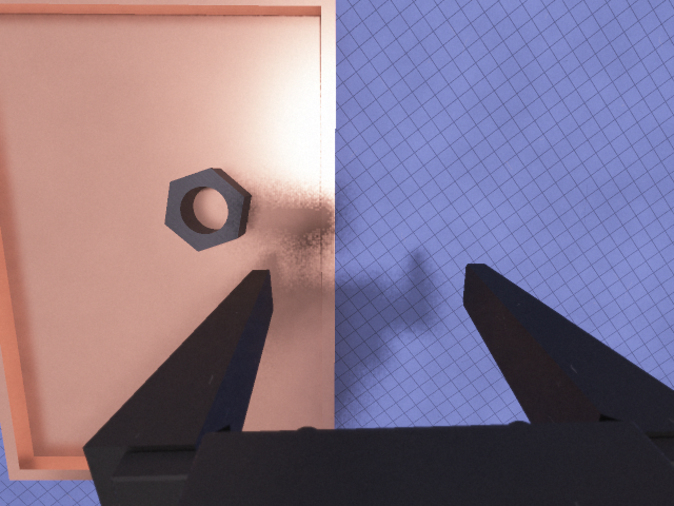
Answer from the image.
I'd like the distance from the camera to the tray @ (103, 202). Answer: 0.233 metres
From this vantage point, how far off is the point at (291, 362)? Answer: 0.252 metres
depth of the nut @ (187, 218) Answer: 0.223 metres
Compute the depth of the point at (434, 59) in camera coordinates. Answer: 0.224 metres
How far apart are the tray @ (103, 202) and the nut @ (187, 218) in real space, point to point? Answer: 0.053 metres
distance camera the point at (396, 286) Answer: 0.247 metres
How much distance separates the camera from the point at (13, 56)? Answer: 0.219 metres
